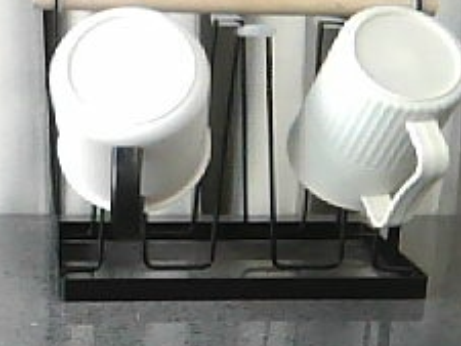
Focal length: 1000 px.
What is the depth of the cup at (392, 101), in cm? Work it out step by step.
True span ≈ 11.6 cm
Opposite edges: (338, 205), (434, 22)
Apparent span = √((434 - 338)² + (205 - 22)²) = 207 px
Depth = focal length × true span / apparent span = 1000 × 11.6 / 207 = 56.0 cm
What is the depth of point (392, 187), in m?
0.581
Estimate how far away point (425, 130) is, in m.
0.532
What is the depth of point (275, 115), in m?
0.729
